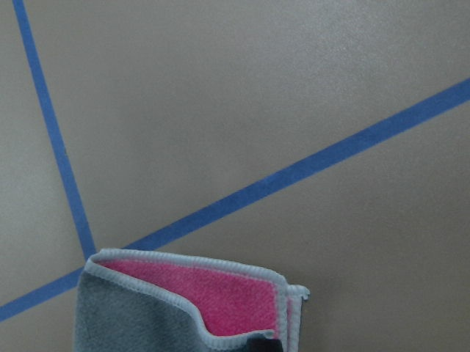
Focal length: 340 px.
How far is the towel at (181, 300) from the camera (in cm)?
19.1
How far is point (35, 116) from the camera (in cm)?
25.6
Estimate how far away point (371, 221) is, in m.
0.171
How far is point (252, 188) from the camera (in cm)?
19.3
